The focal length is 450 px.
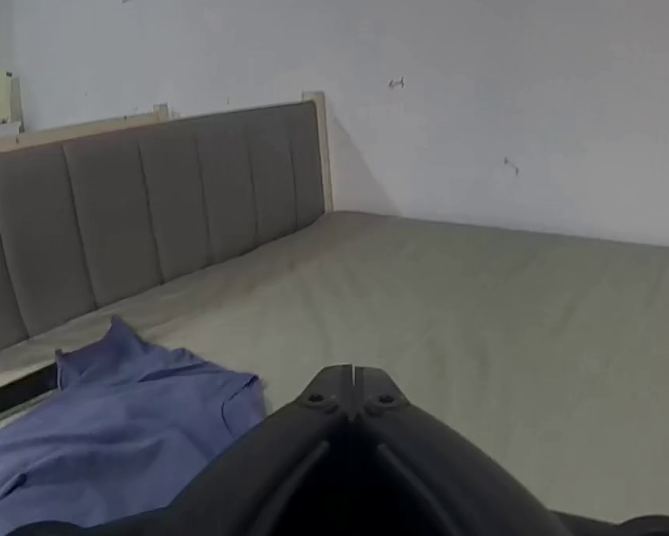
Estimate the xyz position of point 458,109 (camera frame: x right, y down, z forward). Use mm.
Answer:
(334, -415, 1108)

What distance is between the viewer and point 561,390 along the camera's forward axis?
1.754 ft

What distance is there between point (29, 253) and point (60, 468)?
44.0 cm

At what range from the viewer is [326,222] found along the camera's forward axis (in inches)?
52.02

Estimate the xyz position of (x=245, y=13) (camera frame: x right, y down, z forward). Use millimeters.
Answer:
(-328, -890, 1391)

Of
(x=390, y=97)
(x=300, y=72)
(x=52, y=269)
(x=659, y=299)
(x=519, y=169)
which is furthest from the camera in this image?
(x=300, y=72)

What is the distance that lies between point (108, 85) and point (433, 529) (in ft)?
8.416

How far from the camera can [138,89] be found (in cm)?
191.3

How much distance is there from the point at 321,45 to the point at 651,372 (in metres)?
1.235

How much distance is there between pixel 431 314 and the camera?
76.6 centimetres

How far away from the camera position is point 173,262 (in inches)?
38.60

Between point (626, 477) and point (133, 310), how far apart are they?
85.5cm

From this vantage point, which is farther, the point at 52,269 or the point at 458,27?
the point at 458,27

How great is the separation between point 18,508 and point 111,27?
7.521ft

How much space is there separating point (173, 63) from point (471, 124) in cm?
131.8

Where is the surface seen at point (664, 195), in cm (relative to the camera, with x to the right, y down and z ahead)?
(79.4, -14.0, 87.6)

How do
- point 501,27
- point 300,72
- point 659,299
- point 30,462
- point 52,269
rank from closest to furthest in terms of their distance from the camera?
point 30,462 < point 659,299 < point 52,269 < point 501,27 < point 300,72

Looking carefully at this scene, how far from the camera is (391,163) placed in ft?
4.222

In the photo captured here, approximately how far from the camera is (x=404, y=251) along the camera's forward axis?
3.436 feet

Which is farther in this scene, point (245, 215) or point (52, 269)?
point (245, 215)

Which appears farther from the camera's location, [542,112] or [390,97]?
[390,97]

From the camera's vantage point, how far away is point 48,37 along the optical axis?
95.57 inches

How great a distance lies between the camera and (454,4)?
996 millimetres
